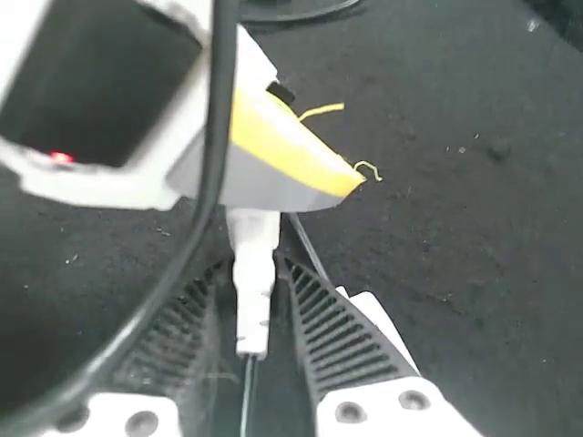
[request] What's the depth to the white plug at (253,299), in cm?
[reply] 11.9 cm
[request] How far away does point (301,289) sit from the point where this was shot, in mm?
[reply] 117 mm
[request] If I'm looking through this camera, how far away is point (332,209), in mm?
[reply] 222 mm
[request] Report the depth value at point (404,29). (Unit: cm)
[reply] 30.1 cm
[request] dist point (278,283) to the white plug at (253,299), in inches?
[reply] 0.4 in
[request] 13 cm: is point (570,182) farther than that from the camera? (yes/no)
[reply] Yes
